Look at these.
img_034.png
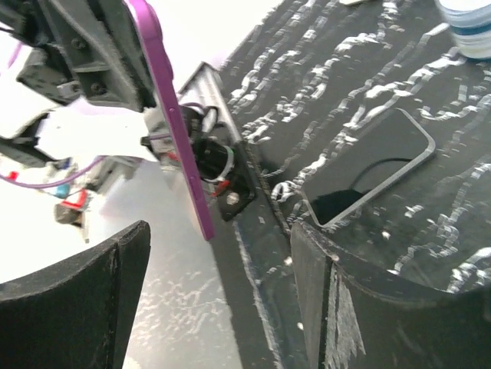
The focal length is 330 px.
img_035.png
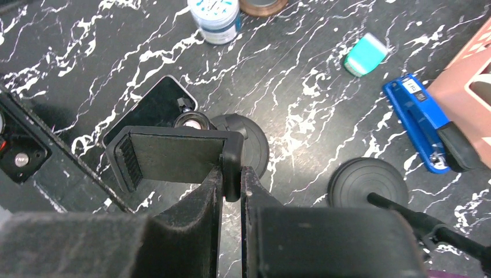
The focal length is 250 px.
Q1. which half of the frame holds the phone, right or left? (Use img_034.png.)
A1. right

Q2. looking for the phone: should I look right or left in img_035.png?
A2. left

